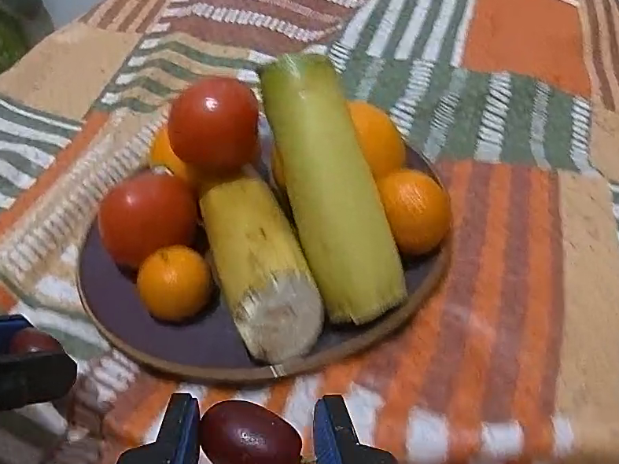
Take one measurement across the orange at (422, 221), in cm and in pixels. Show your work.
Real size ≈ 3.6 cm
Endpoints: (405, 170), (432, 250)
Size in pixels = √((432 − 405)² + (250 − 170)²) = 84 px
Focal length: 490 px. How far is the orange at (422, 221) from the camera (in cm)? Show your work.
Distance = focal length × real size / size in pixels = 490 × 3.6 / 84 = 21.0 cm
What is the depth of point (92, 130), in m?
0.38
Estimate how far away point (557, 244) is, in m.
0.20
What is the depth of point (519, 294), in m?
0.19
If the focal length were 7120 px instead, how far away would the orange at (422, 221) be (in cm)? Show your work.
Distance = focal length × real size / size in pixels = 7120 × 3.6 / 84 = 305.1 cm
